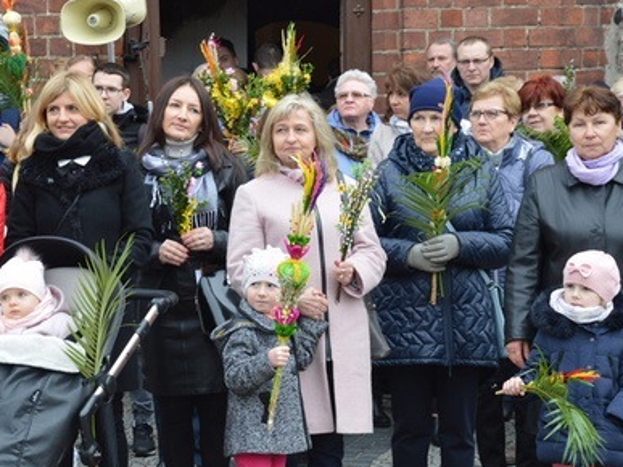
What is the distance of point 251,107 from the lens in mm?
8440

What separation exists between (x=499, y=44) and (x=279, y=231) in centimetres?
581

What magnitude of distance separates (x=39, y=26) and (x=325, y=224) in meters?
5.88

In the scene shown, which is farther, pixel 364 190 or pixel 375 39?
pixel 375 39

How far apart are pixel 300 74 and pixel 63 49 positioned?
4351mm

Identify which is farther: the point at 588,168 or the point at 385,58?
the point at 385,58

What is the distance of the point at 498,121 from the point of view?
8.03m

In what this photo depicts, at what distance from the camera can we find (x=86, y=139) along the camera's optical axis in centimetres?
708

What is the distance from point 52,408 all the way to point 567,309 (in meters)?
1.99

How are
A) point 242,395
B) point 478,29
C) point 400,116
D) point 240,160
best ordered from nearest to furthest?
1. point 242,395
2. point 240,160
3. point 400,116
4. point 478,29

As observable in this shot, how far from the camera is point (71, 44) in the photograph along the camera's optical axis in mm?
12457

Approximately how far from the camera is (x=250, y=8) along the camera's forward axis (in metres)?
16.8

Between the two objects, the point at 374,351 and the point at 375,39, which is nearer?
the point at 374,351

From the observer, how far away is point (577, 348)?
6.72 metres

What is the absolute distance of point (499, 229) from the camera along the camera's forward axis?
7.35m

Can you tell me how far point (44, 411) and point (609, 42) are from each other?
7.44 m

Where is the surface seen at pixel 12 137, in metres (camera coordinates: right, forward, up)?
(-1.53, 8.87, 0.49)

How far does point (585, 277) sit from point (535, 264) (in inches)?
20.1

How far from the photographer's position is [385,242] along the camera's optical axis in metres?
7.30

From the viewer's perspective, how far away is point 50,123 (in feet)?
23.3

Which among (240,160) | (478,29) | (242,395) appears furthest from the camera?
(478,29)

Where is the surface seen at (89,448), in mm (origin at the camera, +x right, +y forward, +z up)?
(-813, 6368, -788)

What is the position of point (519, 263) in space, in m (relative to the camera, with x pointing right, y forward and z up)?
(0.84, 7.14, -0.12)
